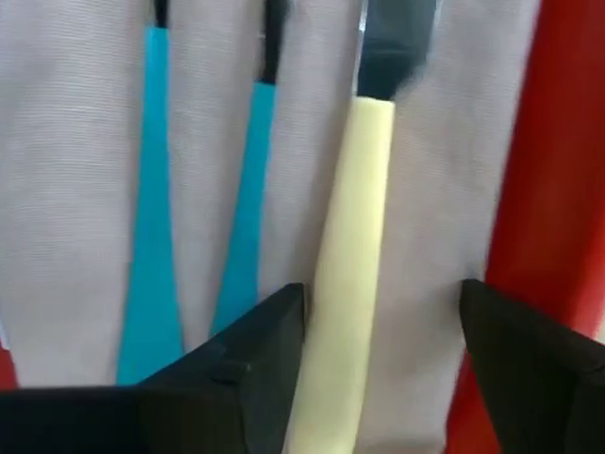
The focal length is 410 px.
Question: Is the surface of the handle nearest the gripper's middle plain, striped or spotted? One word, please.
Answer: Plain

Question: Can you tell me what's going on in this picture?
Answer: Two utensils with blue handles and one with a pale yellow handle lie on a light cloth-like surface beside something red, with dark gripper fingers reaching in from the bottom.

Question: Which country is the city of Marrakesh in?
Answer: Marrakesh is in Morocco.

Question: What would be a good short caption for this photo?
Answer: A gripper closes in on colorful-handled utensils laid out on pale fabric.

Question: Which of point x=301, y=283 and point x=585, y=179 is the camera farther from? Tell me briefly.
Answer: Farther: point x=301, y=283

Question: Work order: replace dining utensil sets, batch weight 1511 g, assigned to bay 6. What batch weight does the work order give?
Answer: 1511 g

